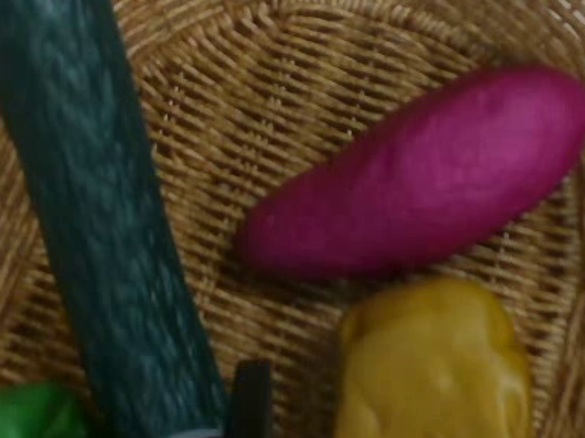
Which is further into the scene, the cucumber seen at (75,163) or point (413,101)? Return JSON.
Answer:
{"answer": "point (413,101)"}
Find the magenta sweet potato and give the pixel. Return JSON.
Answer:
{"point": [424, 178]}
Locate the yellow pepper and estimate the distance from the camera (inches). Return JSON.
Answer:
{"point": [439, 390], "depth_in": 9.3}
